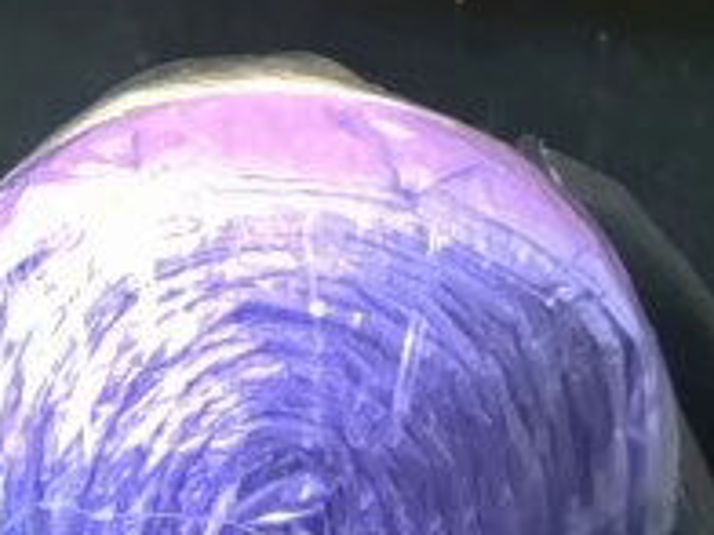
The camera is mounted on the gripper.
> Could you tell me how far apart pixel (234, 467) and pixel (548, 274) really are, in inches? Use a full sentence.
Pixel (234, 467) and pixel (548, 274) are 1.0 in apart.
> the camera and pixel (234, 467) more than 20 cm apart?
nope
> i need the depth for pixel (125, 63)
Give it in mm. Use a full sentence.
From where the picture was taken, pixel (125, 63) is about 181 mm away.
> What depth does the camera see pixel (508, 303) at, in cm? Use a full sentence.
The camera sees pixel (508, 303) at a depth of 8.2 cm.
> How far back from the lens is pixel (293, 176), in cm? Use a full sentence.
In this image, the depth of pixel (293, 176) is roughly 8.2 cm.
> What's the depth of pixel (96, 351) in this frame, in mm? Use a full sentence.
The estimated depth of pixel (96, 351) from the camera is 76 mm.
